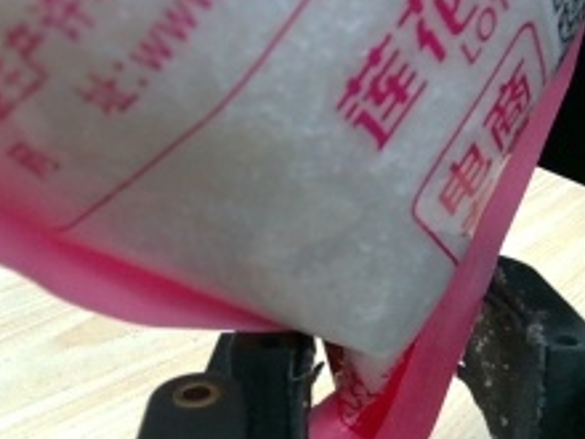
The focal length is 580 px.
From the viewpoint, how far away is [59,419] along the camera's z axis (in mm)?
157

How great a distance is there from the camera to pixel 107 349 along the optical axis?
18.0cm

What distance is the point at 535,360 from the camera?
73 millimetres

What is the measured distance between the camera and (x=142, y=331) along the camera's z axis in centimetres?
18.8

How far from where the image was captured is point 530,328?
0.248 feet

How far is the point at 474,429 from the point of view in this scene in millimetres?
159

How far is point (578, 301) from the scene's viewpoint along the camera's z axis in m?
0.212

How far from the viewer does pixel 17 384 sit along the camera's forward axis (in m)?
0.167
